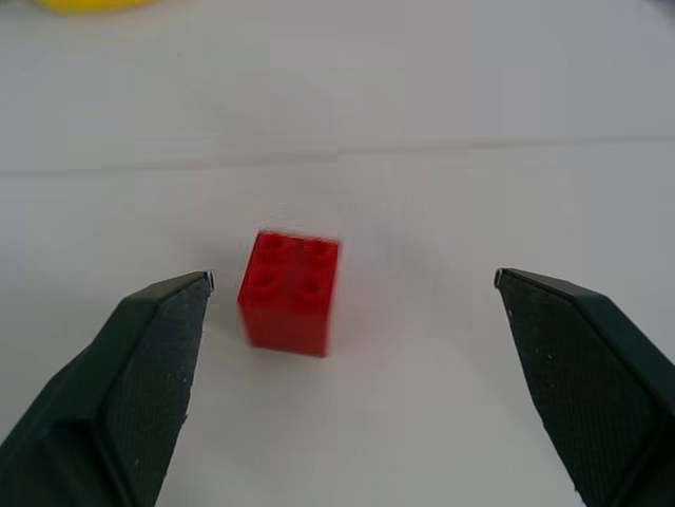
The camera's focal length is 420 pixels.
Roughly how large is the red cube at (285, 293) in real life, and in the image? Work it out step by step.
Physical size ≈ 4.3 cm
Opposite edges: (279, 350), (292, 234)
Apparent size = √((292 - 279)² + (350 - 234)²) = 117 px
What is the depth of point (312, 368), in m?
0.154
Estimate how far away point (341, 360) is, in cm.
15.7
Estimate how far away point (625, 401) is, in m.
0.061
